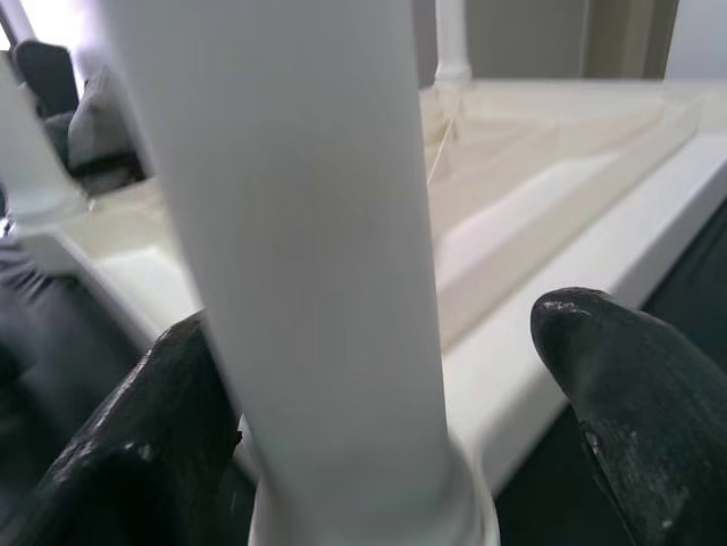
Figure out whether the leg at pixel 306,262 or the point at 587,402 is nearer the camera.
It's the leg at pixel 306,262.
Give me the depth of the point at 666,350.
0.066 m, roughly.
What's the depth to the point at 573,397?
Depth: 0.085 m.
